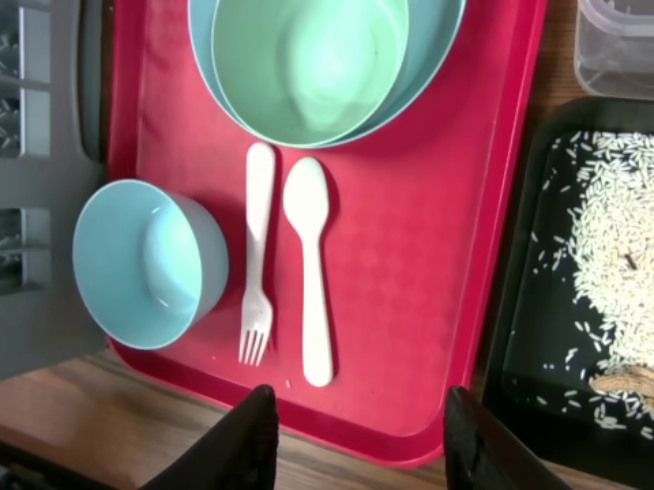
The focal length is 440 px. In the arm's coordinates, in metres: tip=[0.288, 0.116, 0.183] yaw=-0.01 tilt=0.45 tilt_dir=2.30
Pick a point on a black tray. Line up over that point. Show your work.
Black tray: pixel (619, 456)
Spot straight below the gripper: (457, 271)
Offset right in the image ≈ 0.092 m
Offset up in the image ≈ -0.096 m
Image right, in the arm's axes = (cos(yaw), sin(yaw)) = (cos(-0.01), sin(-0.01)) = (1.000, -0.010)
Image up, in the arm's axes = (-sin(yaw), cos(yaw)) = (0.010, 1.000)
Move = offset right · image right + offset up · image up = 0.092 · (1.000, -0.010) + (-0.096) · (0.010, 1.000) = (0.091, -0.097) m
New position = tip + move = (0.288, 0.116) + (0.091, -0.097) = (0.379, 0.019) m
Distance to move = √(0.091² + (-0.097)²) = 0.133 m
Already lined up (within 0.02 m)? 0.133 ≥ 0.02, so no
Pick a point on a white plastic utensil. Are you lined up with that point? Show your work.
White plastic utensil: pixel (304, 198)
Spot straight below the gripper: (457, 271)
Offset right in the image ≈ -0.100 m
Offset up in the image ≈ 0.045 m
Image right, in the arm's axes = (cos(yaw), sin(yaw)) = (cos(-0.01), sin(-0.01)) = (1.000, -0.010)
Image up, in the arm's axes = (-sin(yaw), cos(yaw)) = (0.010, 1.000)
Move = offset right · image right + offset up · image up = -0.100 · (1.000, -0.010) + 0.045 · (0.010, 1.000) = (-0.100, 0.046) m
New position = tip + move = (0.288, 0.116) + (-0.100, 0.046) = (0.188, 0.162) m
Distance to move = √((-0.100)² + 0.046²) = 0.110 m
Lined up (within 0.02 m)? 0.110 ≥ 0.02, so no
